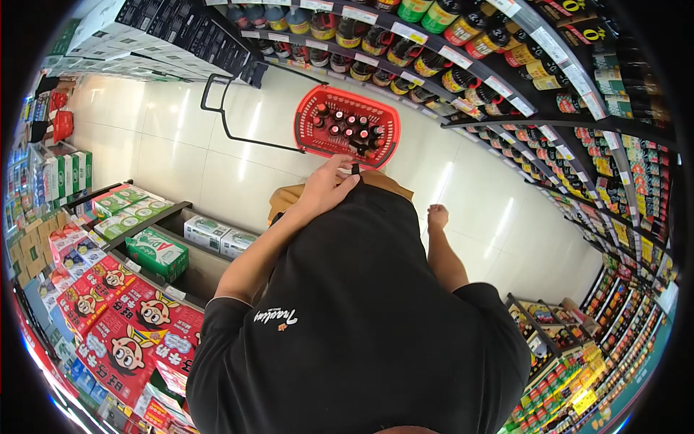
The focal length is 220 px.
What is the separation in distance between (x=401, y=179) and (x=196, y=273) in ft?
3.989

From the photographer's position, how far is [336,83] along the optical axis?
1.096m

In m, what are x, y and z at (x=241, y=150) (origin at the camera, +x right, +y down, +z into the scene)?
(-0.632, -0.416, 1.203)

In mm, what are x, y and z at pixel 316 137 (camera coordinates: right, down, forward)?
(-161, -445, 1165)

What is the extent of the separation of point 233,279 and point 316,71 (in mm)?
1102

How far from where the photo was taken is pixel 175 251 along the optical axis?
0.818 meters

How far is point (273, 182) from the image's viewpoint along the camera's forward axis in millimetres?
1309

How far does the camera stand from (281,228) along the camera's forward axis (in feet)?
1.266

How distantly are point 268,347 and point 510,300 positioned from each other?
2162 mm

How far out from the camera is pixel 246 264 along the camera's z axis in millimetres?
357

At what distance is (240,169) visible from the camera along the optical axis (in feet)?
4.112

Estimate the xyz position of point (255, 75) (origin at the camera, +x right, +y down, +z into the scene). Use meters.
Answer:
(-0.495, -0.783, 0.967)

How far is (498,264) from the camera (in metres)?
1.512

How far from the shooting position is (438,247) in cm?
53.3

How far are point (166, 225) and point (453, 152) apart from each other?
6.055 ft

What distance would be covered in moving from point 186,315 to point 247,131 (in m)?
1.100

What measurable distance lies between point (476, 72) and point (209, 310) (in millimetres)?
829

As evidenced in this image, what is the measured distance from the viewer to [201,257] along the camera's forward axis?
898 mm
